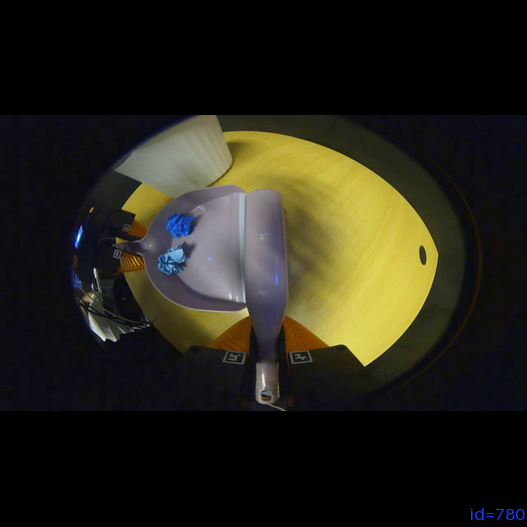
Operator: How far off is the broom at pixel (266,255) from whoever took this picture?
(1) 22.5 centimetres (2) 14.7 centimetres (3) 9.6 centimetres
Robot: (3) 9.6 centimetres
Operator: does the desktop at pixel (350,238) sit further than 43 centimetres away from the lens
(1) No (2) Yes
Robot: (1) No
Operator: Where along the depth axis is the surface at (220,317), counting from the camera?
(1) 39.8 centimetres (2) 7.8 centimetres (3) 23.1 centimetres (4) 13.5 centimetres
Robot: (3) 23.1 centimetres
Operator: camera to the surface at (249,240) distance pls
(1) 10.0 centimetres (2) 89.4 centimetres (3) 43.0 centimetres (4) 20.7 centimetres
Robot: (1) 10.0 centimetres
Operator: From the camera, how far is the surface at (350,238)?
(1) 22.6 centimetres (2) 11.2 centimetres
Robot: (1) 22.6 centimetres
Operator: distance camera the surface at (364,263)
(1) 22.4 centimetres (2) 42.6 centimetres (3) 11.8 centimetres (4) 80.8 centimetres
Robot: (1) 22.4 centimetres
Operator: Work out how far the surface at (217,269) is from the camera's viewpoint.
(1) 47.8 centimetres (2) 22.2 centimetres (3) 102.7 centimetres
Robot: (2) 22.2 centimetres
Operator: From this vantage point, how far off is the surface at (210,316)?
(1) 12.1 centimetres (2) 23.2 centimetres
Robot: (2) 23.2 centimetres
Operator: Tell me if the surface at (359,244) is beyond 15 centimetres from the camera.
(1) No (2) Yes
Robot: (2) Yes
